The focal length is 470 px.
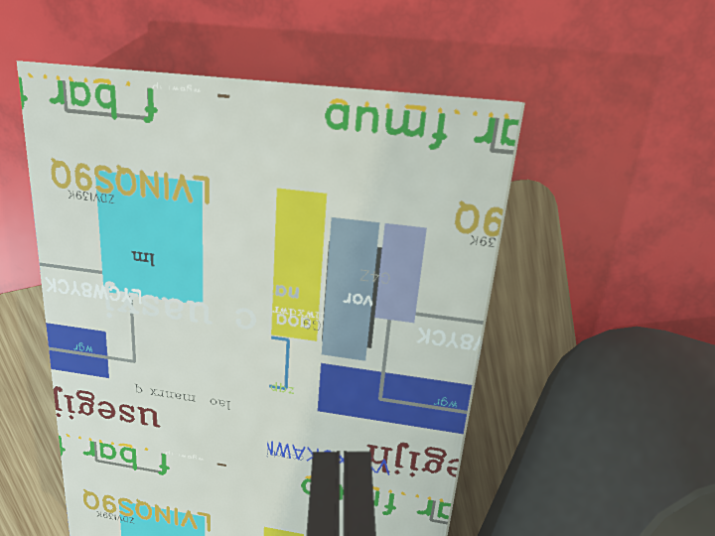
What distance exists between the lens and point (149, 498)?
0.677 ft

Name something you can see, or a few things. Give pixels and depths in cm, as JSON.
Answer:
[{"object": "book", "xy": [259, 292], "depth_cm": 17.2}]

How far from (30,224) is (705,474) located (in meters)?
0.255

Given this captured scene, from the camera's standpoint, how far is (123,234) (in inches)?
6.81

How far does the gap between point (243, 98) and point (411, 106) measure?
0.180 feet

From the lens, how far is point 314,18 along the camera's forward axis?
0.168m

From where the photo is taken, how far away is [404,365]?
0.565ft

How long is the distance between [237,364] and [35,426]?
0.134m

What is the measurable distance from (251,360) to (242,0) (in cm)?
13.3

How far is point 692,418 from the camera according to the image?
0.413 feet

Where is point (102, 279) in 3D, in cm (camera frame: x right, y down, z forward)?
(-9.7, 0.4, 17.9)

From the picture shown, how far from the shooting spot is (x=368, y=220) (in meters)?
0.159

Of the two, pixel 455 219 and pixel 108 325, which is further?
pixel 108 325

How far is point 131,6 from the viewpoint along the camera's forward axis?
0.176 metres

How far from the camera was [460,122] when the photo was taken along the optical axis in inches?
5.77

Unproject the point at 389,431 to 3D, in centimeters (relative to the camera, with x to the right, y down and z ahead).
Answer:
(1.2, 6.3, 18.0)

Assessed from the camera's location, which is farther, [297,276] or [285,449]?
[285,449]
